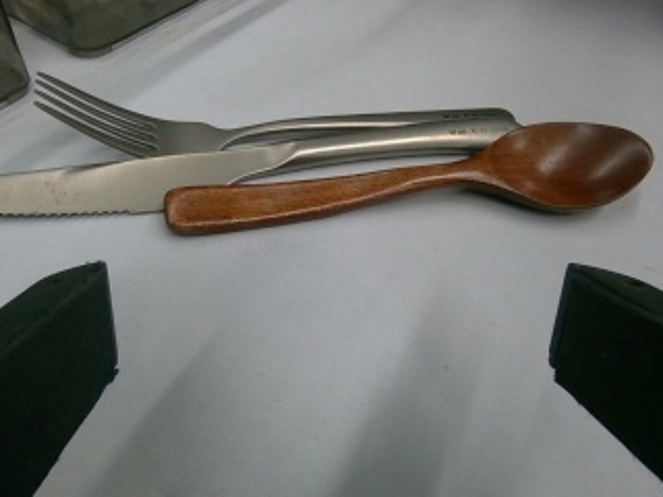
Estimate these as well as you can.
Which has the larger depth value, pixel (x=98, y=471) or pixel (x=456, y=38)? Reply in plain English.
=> Pixel (x=456, y=38) is deeper.
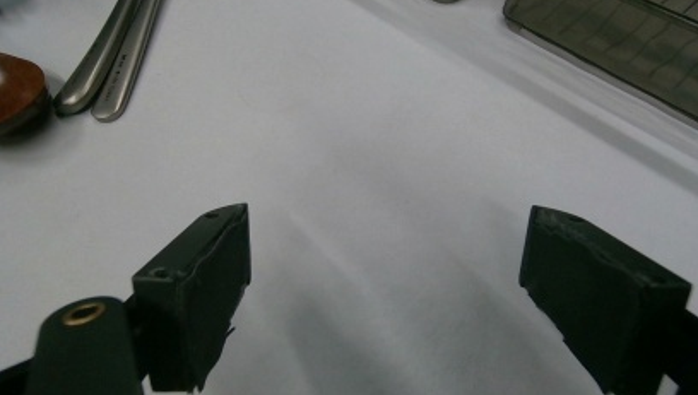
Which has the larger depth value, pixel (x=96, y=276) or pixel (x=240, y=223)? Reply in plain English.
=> Pixel (x=96, y=276) is deeper.
